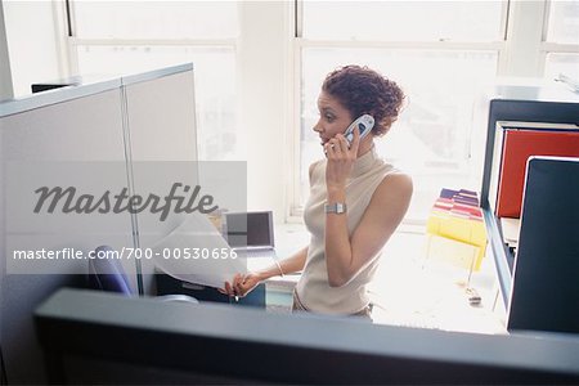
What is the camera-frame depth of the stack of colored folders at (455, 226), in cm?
198.2
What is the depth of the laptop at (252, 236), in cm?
210.7
